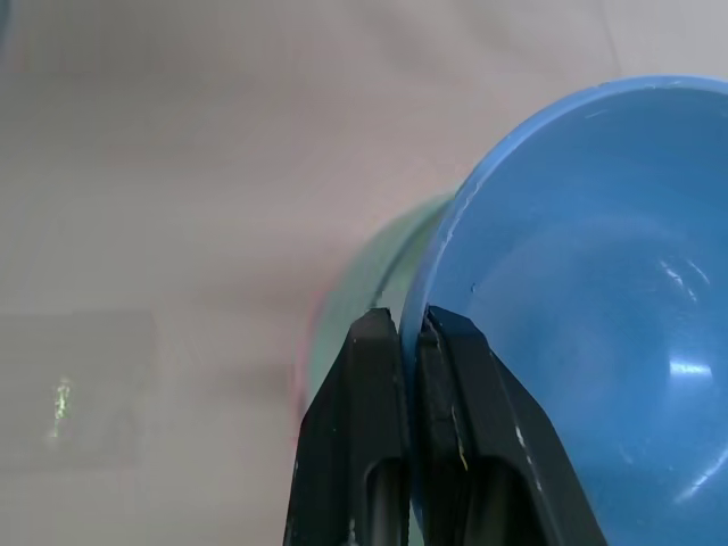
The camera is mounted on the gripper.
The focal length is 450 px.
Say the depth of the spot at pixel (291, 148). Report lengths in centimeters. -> I'd estimate 22.6 cm.
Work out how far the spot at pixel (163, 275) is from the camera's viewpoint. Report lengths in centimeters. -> Looks like 18.8 cm.
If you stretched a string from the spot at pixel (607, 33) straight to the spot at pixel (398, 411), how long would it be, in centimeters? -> Estimated: 42.4 cm.
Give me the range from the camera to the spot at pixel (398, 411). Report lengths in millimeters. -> It's 63 mm away.
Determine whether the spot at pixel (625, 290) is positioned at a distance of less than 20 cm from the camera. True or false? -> true
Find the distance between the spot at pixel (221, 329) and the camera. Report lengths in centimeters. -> Close to 18.9 cm.
